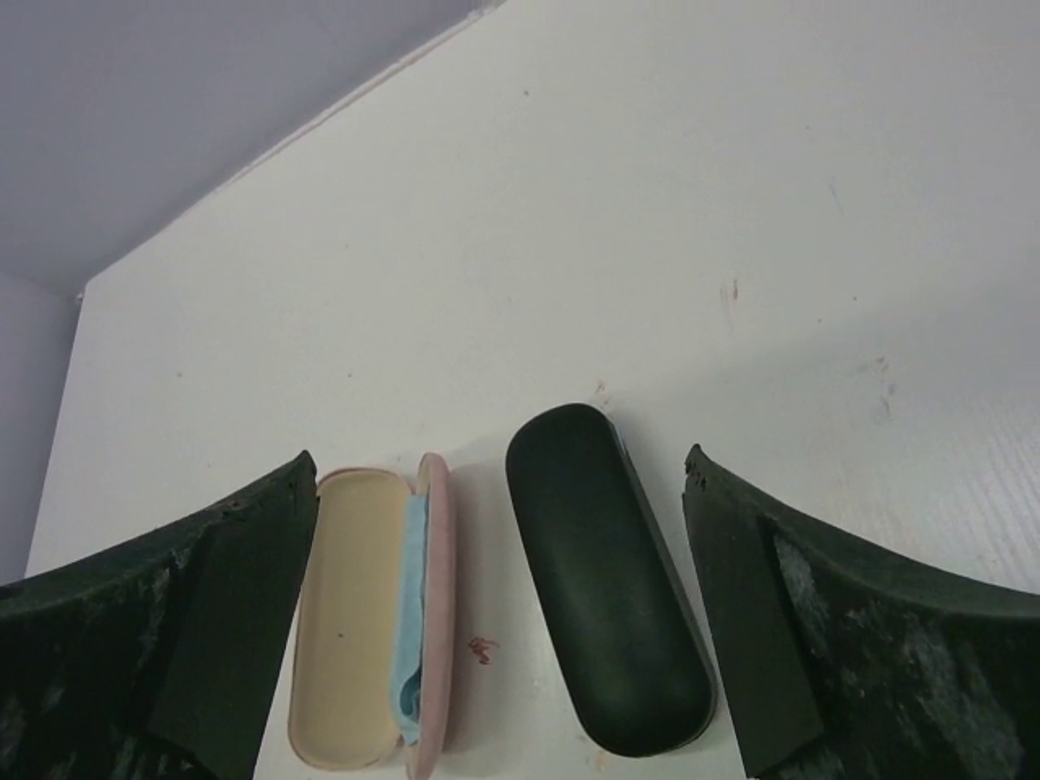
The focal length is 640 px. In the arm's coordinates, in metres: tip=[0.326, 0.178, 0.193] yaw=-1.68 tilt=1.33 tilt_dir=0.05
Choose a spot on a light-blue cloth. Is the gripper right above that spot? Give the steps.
Light-blue cloth: at (407, 673)
Spot straight below the gripper: (722, 569)
Offset right in the picture ≈ -0.155 m
Offset up in the picture ≈ -0.041 m
Picture right, in the arm's axes = (cos(yaw), sin(yaw)) = (cos(-1.68), sin(-1.68)) = (-0.109, -0.994)
Picture up, in the arm's axes = (-sin(yaw), cos(yaw)) = (0.994, -0.109)
Move = offset right × picture right + offset up × picture up = -0.155 × (-0.109, -0.994) + (-0.041) × (0.994, -0.109) = (-0.024, 0.159) m
Goal = tip + move = (0.326, 0.178) + (-0.024, 0.159) = (0.302, 0.337) m
Distance to move = √((-0.024)² + 0.159²) = 0.161 m
Lined up (within 0.02 m)? 0.161 ≥ 0.02, so no
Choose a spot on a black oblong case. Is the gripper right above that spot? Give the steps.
Black oblong case: at (619, 618)
Spot straight below the gripper: (722, 569)
Offset right in the picture ≈ -0.036 m
Offset up in the picture ≈ -0.021 m
Picture right, in the arm's axes = (cos(yaw), sin(yaw)) = (cos(-1.68), sin(-1.68)) = (-0.109, -0.994)
Picture up, in the arm's axes = (-sin(yaw), cos(yaw)) = (0.994, -0.109)
Move = offset right × picture right + offset up × picture up = -0.036 × (-0.109, -0.994) + (-0.021) × (0.994, -0.109) = (-0.017, 0.038) m
Goal = tip + move = (0.326, 0.178) + (-0.017, 0.038) = (0.309, 0.216) m
Distance to move = √((-0.017)² + 0.038²) = 0.042 m
Lined up (within 0.02 m)? 0.042 ≥ 0.02, so no
